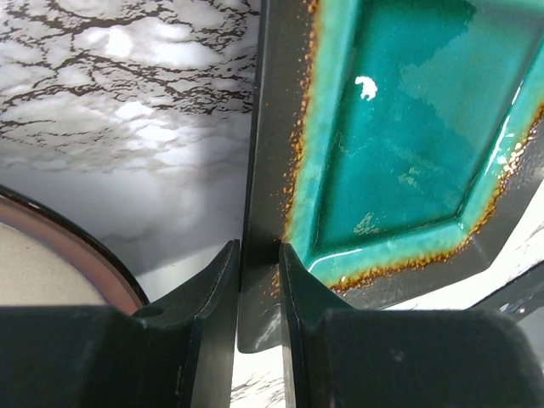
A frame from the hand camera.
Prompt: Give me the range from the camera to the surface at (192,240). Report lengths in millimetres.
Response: 148 millimetres

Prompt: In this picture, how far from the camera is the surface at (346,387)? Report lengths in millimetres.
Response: 29 millimetres

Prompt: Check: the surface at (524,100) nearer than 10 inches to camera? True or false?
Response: true

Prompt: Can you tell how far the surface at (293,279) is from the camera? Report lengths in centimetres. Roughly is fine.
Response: 10 centimetres

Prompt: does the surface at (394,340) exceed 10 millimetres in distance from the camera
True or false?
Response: true

